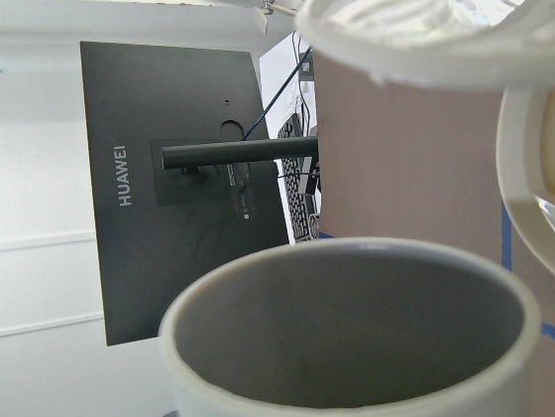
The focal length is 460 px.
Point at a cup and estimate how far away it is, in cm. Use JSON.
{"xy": [360, 347], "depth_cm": 14.1}
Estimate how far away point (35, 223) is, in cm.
225.3
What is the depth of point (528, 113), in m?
0.342
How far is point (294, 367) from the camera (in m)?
0.138
